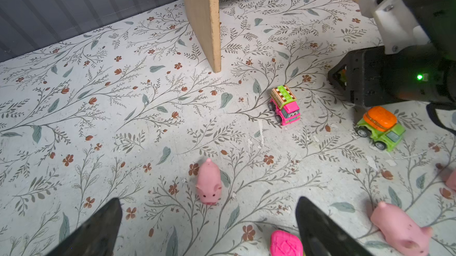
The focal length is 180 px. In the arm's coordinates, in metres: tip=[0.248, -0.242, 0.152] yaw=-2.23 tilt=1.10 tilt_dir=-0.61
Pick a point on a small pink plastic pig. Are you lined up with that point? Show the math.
Small pink plastic pig: at (208, 183)
Where the gripper would land if it went straight down: (218, 227)
Gap right in the image ≈ -0.008 m
Gap up in the image ≈ 0.039 m
Image right, in the arm's axes = (cos(yaw), sin(yaw)) = (cos(-2.23), sin(-2.23)) = (-0.612, -0.790)
Image up, in the arm's axes = (-sin(yaw), cos(yaw)) = (0.790, -0.612)
Move = gap right * image right + gap up * image up = -0.008 * (-0.612, -0.790) + 0.039 * (0.790, -0.612) = (0.036, -0.018) m
New position = tip + move = (0.248, -0.242) + (0.036, -0.018) = (0.284, -0.260) m
Length of the move = sqrt(0.036^2 + (-0.018)^2) = 0.040 m
Lined up (within 0.02 m)? 0.040 >= 0.02, so no
